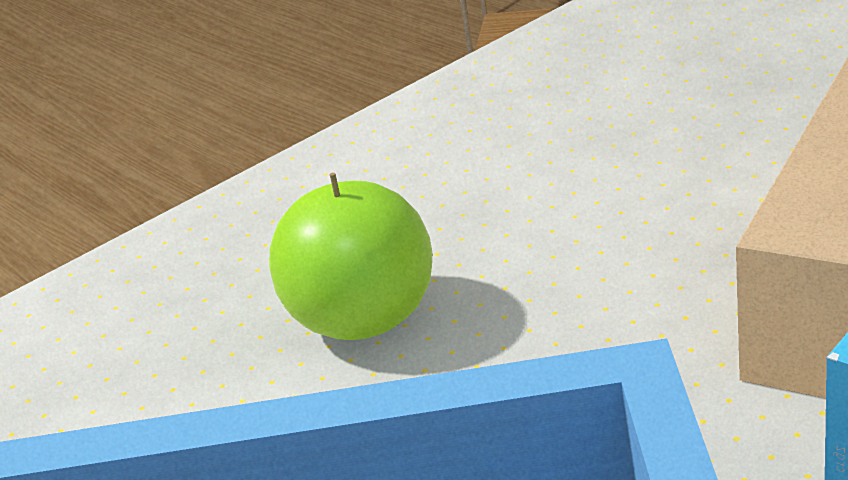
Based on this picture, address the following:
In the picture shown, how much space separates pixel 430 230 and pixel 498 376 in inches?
14.60

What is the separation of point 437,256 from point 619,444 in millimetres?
351

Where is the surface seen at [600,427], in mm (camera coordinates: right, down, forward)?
(33, 35, 242)

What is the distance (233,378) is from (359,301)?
67 mm

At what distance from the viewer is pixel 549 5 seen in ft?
7.782

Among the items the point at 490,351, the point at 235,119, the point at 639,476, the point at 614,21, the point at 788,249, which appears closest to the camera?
the point at 639,476

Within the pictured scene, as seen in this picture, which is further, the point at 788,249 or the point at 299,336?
the point at 299,336

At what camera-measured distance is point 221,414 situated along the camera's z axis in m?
0.246

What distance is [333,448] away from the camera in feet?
0.791

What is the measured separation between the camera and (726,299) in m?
0.534

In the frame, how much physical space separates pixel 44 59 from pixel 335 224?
84.67 inches

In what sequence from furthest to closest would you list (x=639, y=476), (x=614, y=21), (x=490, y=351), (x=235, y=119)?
(x=235, y=119)
(x=614, y=21)
(x=490, y=351)
(x=639, y=476)

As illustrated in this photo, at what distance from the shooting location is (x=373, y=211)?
0.520m

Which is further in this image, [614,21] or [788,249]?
[614,21]

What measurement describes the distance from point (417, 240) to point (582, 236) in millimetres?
97

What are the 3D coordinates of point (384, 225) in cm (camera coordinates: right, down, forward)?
(-1.6, -0.6, 51.7)

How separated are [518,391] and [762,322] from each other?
0.253 meters

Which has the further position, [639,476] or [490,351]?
[490,351]

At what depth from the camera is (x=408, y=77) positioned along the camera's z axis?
220.7 centimetres

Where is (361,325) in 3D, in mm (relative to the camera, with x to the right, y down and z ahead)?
(-25, 34, 523)

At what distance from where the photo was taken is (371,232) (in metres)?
0.514

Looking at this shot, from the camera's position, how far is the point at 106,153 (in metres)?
2.137

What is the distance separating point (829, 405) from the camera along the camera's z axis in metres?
0.240
